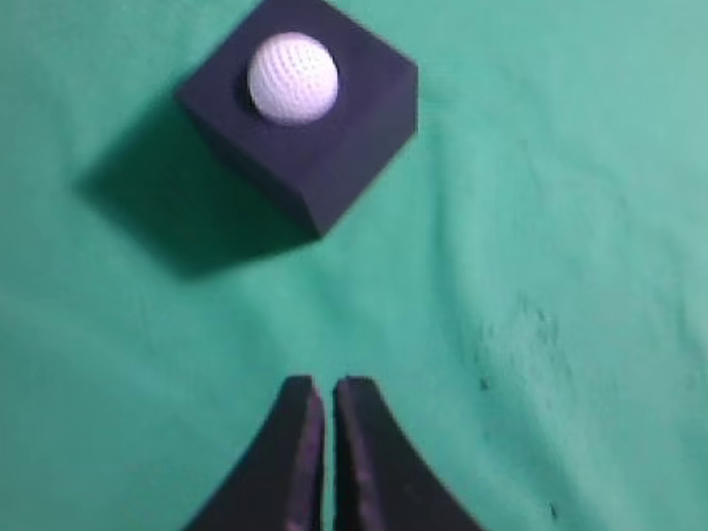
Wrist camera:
1. When you look at this photo, can you tell me which of the two, the point at (327,84) or the point at (483,368), is positioned farther away from the camera that took it?
point at (483,368)
2. If I'm looking through this camera, how far away is the point at (303,370)? Measure in inches. Just the number.
15.6
3. Q: distance between the point at (138,91) and the point at (327,84)? Measure in inches. Just the number.
6.4
4. How far does the point at (414,427) lie from the point of view of this shot? Measure in inches. Just the number.
15.2
